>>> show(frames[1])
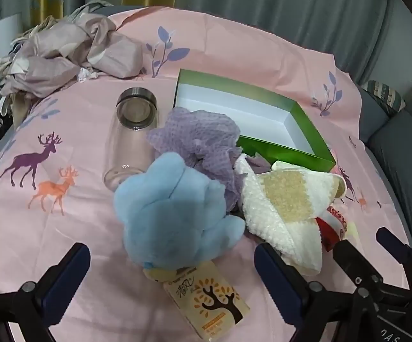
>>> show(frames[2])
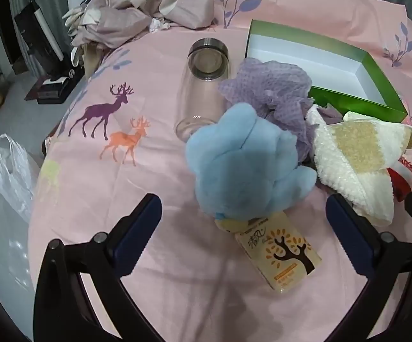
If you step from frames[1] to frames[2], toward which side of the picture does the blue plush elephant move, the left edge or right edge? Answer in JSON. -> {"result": "right edge"}
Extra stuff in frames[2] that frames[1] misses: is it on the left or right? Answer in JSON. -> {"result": "left"}
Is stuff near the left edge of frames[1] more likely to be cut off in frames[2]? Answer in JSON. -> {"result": "no"}
